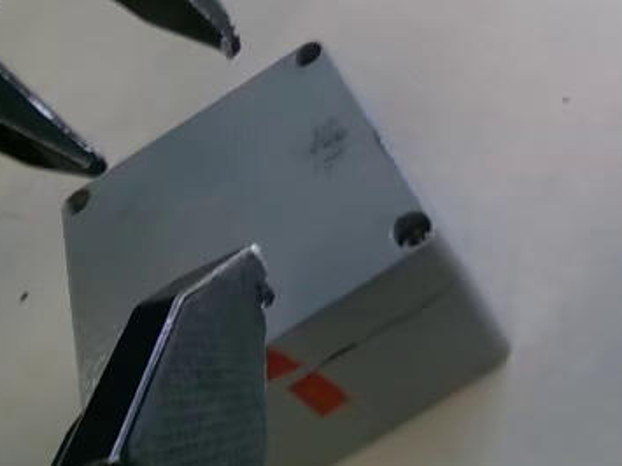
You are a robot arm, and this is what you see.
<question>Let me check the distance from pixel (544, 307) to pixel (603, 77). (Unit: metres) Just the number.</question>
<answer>0.073</answer>
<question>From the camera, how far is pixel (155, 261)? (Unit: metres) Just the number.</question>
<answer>0.153</answer>
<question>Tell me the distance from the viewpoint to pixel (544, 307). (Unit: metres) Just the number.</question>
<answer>0.155</answer>
